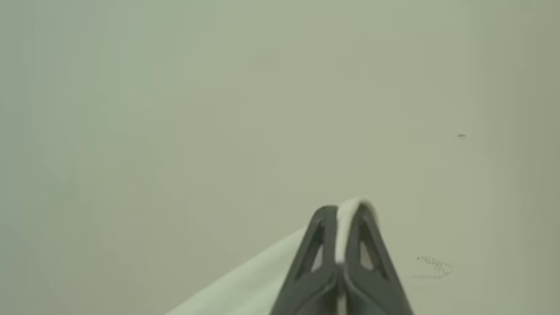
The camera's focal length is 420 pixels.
For this image, determine the depth of point (249, 10). In millimeters, please. roughly 416 mm
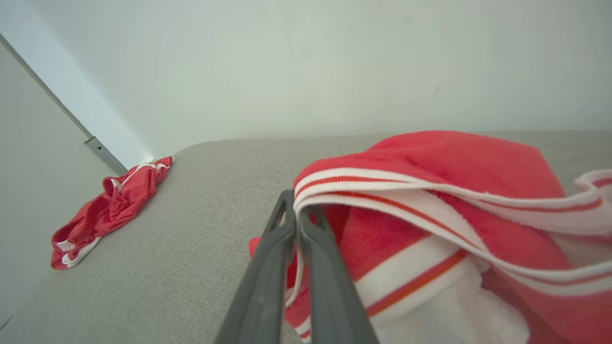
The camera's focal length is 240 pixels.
For this image, determine the depth of point (109, 24). In millimeters, please. roughly 621 mm
